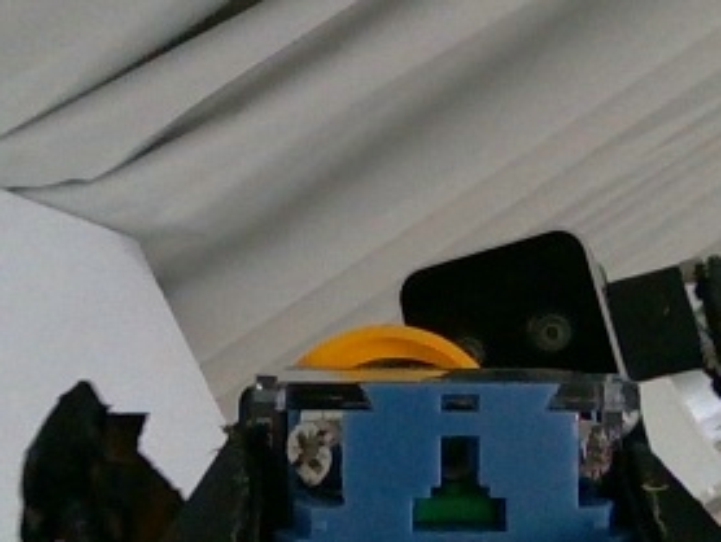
1. checking depth order, the spot at <271, 16> or the spot at <382, 247> nearer the camera?
The spot at <271, 16>.
2. How far away from the viewer does the spot at <379, 426> sit?
Approximately 0.088 m.
3. How far is the spot at <618, 138> from where the picture was taken?
Approximately 1.116 m.
4. In this photo, does the spot at <548, 200> lie less than 0.5 m from the point the shot was taken from?
No.
5. Would you say the spot at <156, 289> is behind the spot at <587, 159>, depth-wise, from the camera's view?
No.
6. How much distance lies between the spot at <271, 16> and the spot at <382, 247>, point to point?
Approximately 0.420 m.
7. distance the spot at <548, 200> and the spot at <379, 426>
Approximately 1.113 m.
